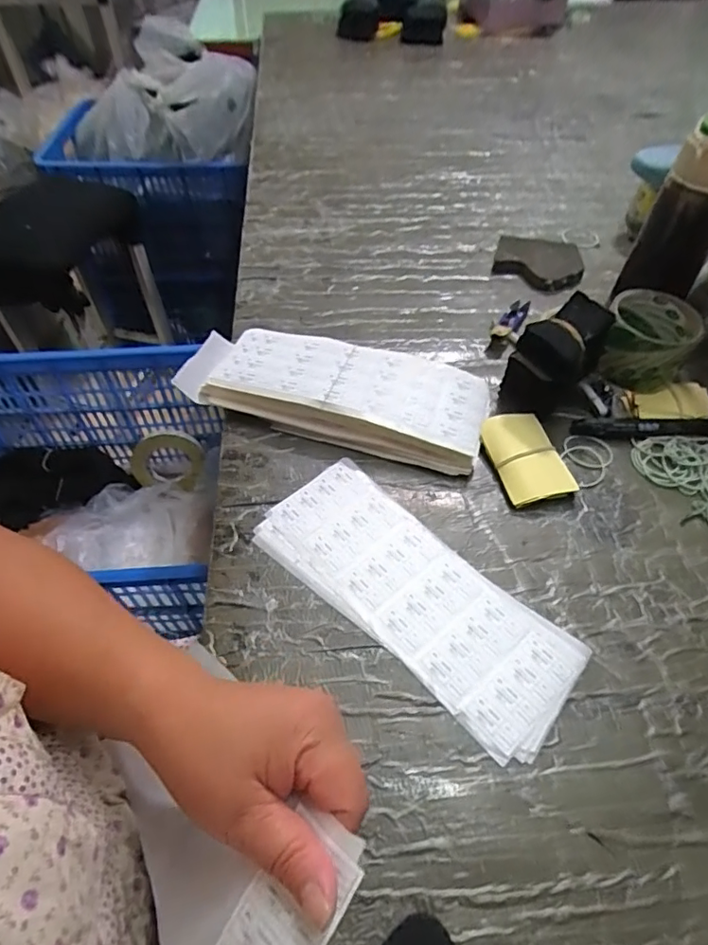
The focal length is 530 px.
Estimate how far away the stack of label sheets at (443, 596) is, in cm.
41.7
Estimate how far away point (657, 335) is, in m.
0.498
